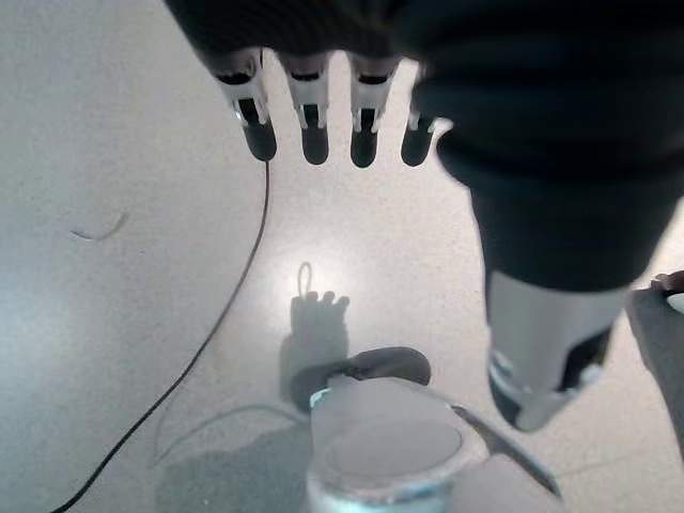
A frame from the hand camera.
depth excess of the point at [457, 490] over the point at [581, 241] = 3.3 inches
